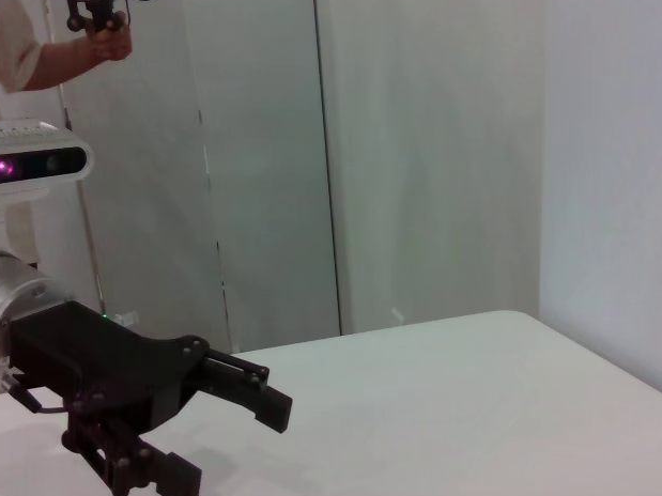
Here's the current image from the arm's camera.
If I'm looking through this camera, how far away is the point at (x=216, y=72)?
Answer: 170.0 cm
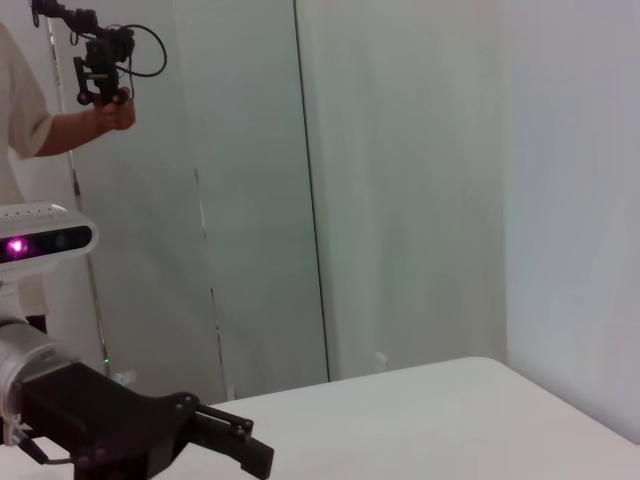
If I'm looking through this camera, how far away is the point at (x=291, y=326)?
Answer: 190.0 cm
